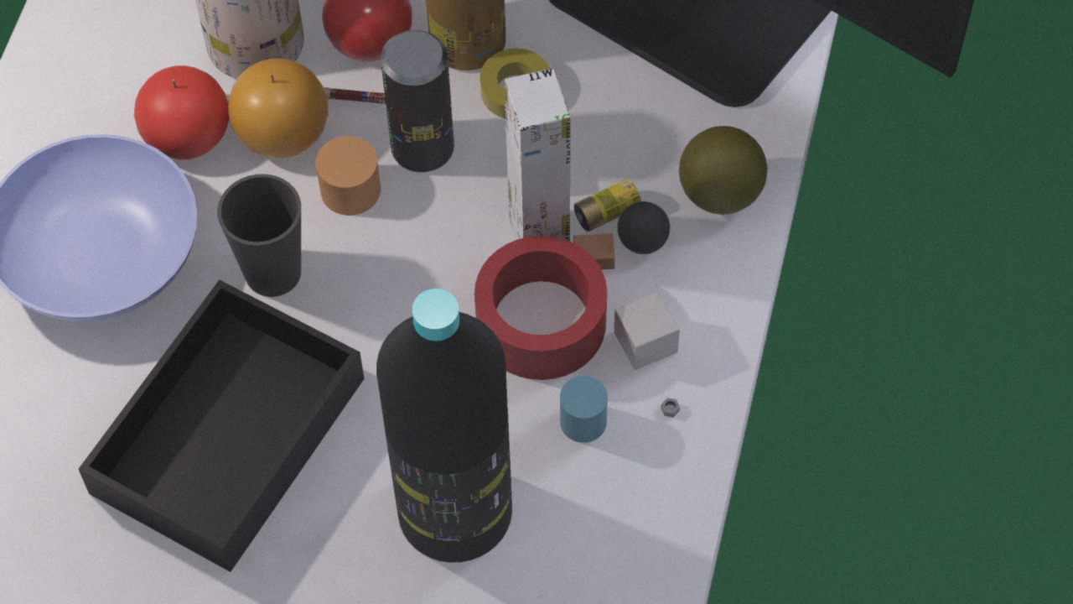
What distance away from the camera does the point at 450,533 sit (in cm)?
166.5

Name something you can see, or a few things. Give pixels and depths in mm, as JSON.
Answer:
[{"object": "can", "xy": [417, 100], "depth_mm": 1791}, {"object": "block", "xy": [598, 248], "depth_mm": 1828}]

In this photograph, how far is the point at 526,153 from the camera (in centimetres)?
169.7

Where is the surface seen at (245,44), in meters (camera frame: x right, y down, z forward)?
(-0.242, -0.214, 1.883)

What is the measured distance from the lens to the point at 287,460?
171.2 centimetres

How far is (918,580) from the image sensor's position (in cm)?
266.1

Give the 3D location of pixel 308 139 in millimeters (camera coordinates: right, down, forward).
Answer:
(-188, -133, 1858)

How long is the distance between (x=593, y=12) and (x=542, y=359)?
0.357 meters

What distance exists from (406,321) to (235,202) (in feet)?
1.041

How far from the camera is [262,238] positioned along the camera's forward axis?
1833mm

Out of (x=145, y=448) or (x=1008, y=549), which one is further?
(x=1008, y=549)

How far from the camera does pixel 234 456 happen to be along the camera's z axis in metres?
1.754

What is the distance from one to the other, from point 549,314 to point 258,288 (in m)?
0.235

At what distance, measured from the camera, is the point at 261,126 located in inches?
72.38

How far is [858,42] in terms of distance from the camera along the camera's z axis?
3049 millimetres

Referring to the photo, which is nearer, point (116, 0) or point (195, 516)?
point (195, 516)

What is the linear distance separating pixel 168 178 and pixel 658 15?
0.444m
